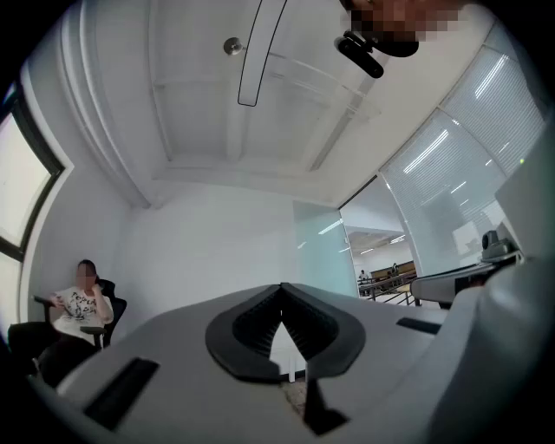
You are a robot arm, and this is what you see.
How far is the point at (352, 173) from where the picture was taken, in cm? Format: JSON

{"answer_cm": 190.5}

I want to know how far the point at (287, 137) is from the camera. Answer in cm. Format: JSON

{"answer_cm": 218.2}

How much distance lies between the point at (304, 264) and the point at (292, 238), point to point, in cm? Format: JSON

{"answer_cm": 38.7}

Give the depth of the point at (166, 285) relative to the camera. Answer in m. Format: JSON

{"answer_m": 1.089}

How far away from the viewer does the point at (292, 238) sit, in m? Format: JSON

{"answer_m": 1.787}

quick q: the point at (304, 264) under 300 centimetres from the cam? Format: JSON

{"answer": true}

